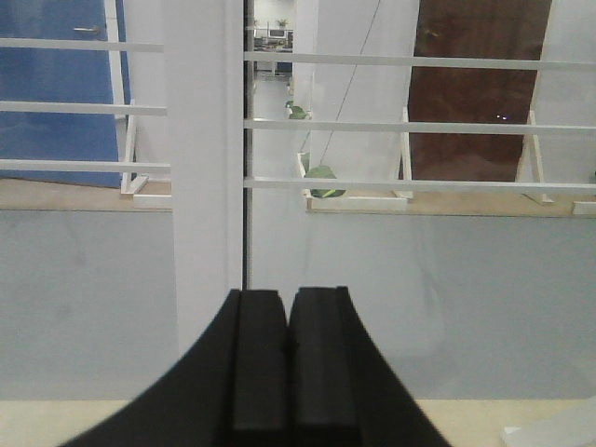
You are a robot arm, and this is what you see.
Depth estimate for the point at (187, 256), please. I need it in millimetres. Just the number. 523
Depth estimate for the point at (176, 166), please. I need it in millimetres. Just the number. 496
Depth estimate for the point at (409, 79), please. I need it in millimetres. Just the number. 479
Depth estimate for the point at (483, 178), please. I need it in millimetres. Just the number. 513
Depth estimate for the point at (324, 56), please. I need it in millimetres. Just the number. 487
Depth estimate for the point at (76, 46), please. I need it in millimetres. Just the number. 479
